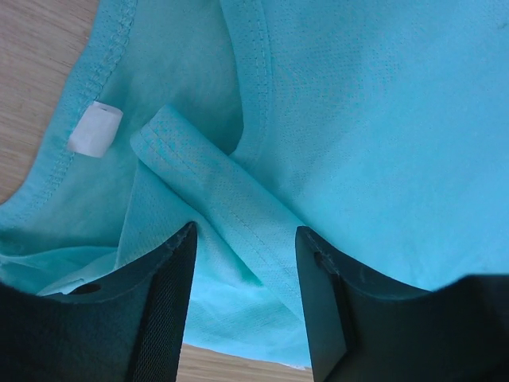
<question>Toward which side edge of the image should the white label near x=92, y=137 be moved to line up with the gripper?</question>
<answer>right</answer>
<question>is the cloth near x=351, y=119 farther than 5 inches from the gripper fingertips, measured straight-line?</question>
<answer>no</answer>
